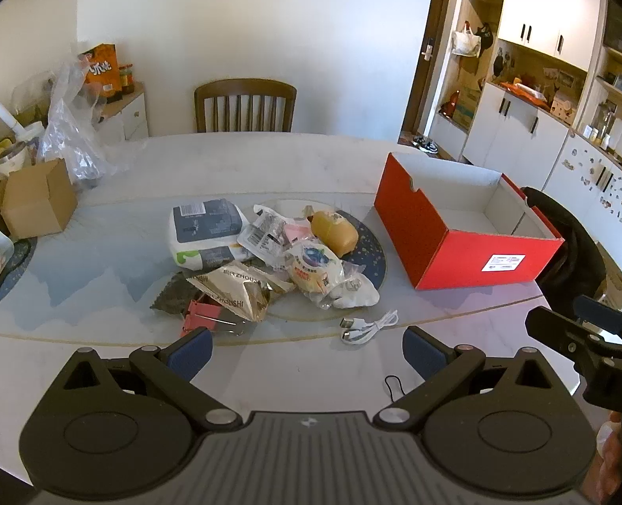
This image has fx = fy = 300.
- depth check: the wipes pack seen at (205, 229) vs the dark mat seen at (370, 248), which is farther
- the dark mat
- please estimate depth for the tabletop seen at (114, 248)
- roughly 37.1 centimeters
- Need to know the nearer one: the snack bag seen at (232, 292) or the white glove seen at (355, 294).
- the snack bag
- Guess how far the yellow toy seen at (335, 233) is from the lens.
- roughly 39.6 centimeters
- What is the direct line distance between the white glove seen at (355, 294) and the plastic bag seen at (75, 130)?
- roughly 57.5 centimeters
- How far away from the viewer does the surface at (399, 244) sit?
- roughly 43.8 centimeters
